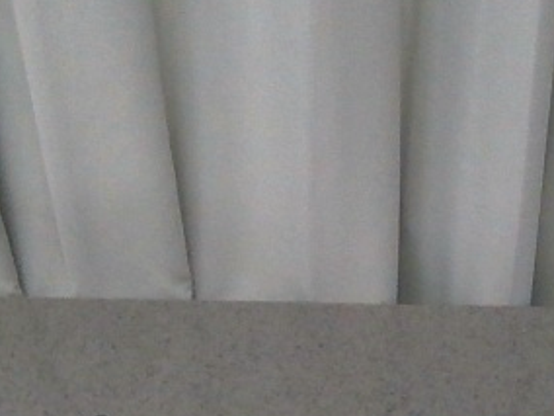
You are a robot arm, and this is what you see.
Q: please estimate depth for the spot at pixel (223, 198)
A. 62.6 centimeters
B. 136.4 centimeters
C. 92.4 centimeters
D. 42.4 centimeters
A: A
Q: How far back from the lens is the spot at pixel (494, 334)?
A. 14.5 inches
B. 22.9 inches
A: B
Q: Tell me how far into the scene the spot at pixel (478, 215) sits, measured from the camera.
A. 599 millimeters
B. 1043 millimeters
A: A
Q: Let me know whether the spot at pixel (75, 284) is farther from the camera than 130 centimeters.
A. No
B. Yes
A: A
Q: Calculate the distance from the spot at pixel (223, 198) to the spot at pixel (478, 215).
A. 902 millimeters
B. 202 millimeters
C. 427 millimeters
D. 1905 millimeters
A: B
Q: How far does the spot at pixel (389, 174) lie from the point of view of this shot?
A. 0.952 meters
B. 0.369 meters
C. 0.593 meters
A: C
